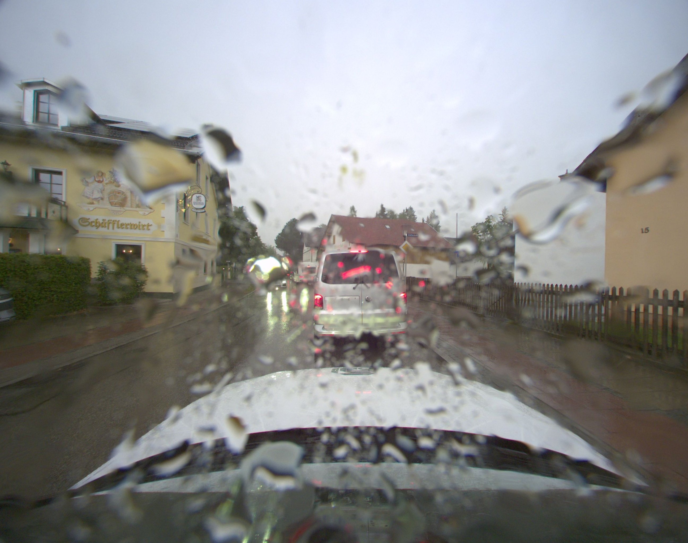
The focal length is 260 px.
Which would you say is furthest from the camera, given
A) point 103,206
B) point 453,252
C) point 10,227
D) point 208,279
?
point 453,252

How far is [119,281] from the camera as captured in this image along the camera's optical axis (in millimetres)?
9917

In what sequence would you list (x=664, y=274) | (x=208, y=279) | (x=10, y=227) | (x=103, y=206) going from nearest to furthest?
(x=664, y=274), (x=10, y=227), (x=103, y=206), (x=208, y=279)

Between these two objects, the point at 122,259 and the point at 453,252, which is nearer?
the point at 122,259

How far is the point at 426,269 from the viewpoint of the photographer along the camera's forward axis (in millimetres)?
33969

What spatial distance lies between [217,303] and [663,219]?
1487cm

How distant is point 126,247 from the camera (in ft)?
38.3

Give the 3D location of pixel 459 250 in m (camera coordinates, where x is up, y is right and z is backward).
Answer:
(1.71, 10.03, -23.32)

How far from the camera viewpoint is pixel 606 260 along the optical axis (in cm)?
683

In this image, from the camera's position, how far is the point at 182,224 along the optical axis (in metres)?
13.4

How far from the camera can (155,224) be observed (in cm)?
1196

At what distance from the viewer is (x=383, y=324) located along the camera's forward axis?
4.82 meters

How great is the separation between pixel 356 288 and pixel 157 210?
11962 mm

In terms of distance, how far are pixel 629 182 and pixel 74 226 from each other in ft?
63.4

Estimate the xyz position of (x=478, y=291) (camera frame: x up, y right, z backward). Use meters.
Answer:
(-0.67, 4.05, -8.03)

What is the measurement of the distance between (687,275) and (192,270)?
1918 cm

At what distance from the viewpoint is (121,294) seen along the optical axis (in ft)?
32.8

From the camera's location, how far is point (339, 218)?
1395 inches

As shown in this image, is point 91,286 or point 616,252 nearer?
point 616,252

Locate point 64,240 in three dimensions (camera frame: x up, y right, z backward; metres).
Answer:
(1.26, -12.09, -10.94)

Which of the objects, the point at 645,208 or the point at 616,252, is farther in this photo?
the point at 616,252

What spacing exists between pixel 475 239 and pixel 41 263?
2866cm

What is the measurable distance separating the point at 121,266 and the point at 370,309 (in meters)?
10.6
